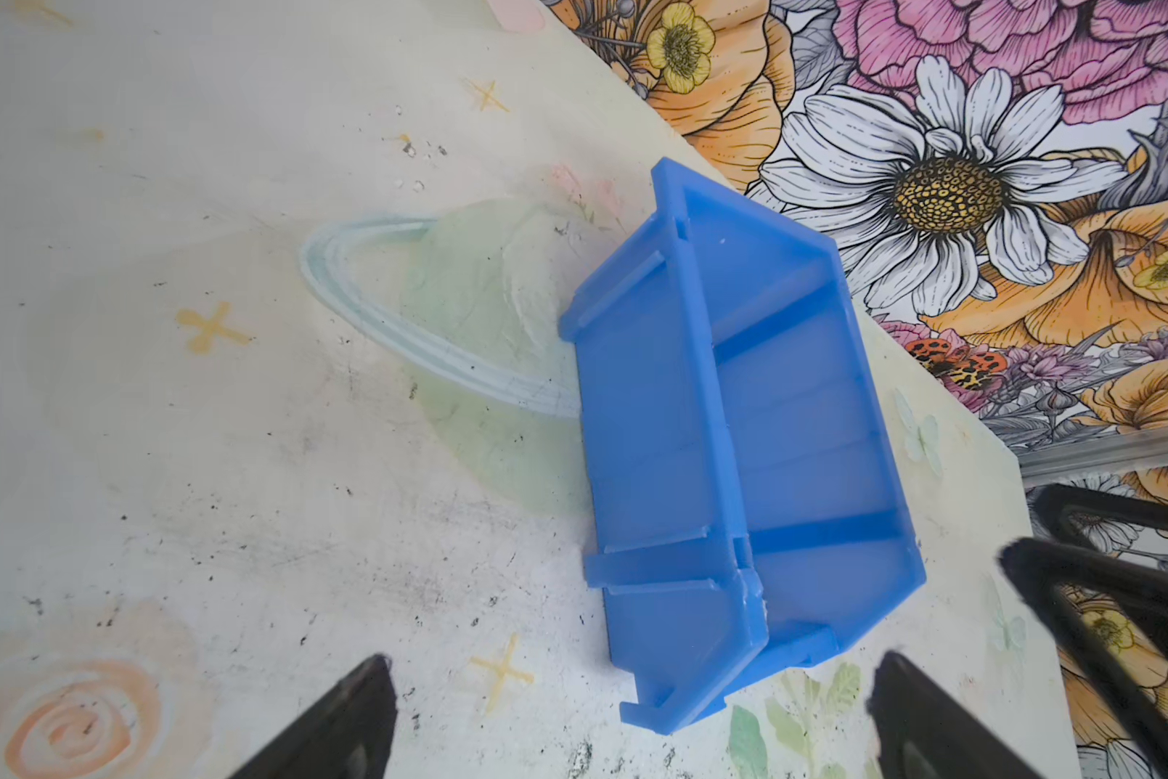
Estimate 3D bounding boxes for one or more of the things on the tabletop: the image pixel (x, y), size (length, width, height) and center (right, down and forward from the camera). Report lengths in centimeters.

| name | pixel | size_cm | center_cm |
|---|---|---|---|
| blue plastic bin | [753, 523] | [23.0, 15.6, 11.3] | [8.0, 3.2, 27.4] |

